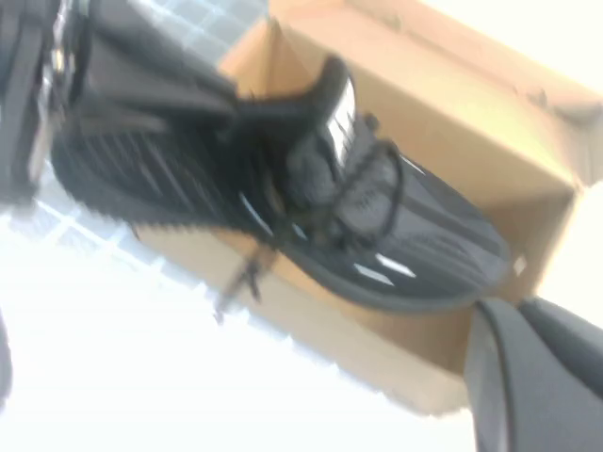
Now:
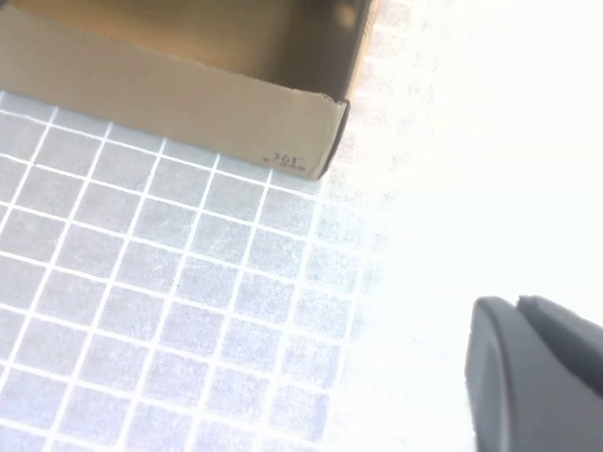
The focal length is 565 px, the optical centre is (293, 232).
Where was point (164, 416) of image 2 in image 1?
out of view
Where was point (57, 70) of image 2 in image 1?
[219, 266]
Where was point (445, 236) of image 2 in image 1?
out of view
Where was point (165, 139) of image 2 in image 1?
[290, 336]
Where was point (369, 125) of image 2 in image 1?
hidden
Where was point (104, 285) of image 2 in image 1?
out of view
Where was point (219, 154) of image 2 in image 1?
[336, 365]
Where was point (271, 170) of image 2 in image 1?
[383, 396]
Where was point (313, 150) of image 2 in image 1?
[434, 405]
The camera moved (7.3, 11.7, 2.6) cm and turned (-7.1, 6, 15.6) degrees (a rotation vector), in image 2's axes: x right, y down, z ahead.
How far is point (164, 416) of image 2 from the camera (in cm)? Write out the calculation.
In image 1: out of view, so can't triangulate
Depth ≈ 42.1 cm
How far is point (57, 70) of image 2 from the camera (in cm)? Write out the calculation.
In image 1: (219, 266)
Lens distortion: small
Corrected for the turn = (219, 266) rotated by (7.1, -6, -15.6) degrees = (161, 224)
Disparity in y = 224 - 70 = 154 px
Pixels from centre = 224 - 232 = -8 px
Depth = (focal length · move down - pixels from centre · move ahead) / disparity = (565 · 11.7 - (-8) · 2.6) / 154 = (6610.5 - (-20.8)) / 154 = 6631.3 / 154 = 43.1 cm
